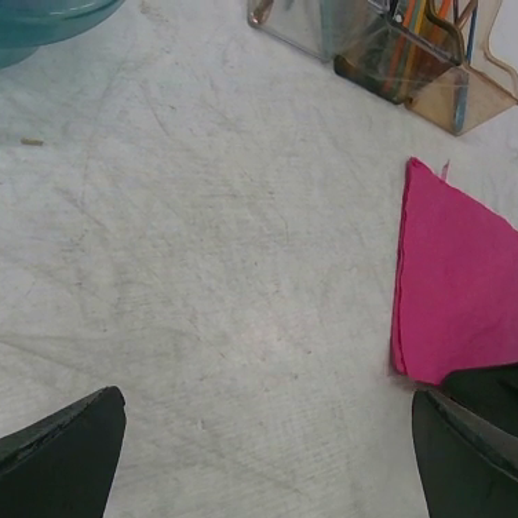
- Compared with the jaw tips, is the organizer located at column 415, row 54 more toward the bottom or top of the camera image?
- Top
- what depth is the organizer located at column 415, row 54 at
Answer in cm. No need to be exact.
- 40 cm
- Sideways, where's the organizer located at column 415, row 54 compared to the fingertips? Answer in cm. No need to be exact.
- Right by 10 cm
